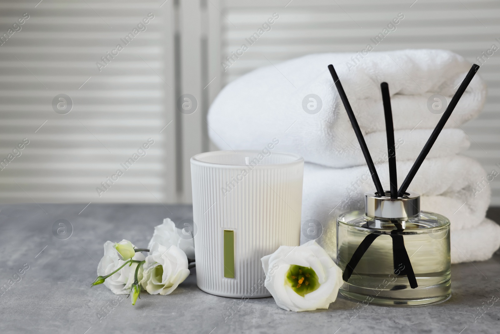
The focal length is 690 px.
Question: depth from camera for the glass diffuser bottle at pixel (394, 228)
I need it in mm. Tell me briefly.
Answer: Close to 516 mm.

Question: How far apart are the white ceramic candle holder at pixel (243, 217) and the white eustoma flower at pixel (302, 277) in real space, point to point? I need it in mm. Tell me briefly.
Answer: Around 63 mm.

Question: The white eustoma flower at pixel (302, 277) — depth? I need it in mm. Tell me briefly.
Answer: Maybe 515 mm.

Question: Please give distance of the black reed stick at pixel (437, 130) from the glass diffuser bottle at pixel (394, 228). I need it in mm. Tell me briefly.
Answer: Around 80 mm.

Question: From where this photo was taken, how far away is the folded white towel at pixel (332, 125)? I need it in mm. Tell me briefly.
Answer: Approximately 566 mm.

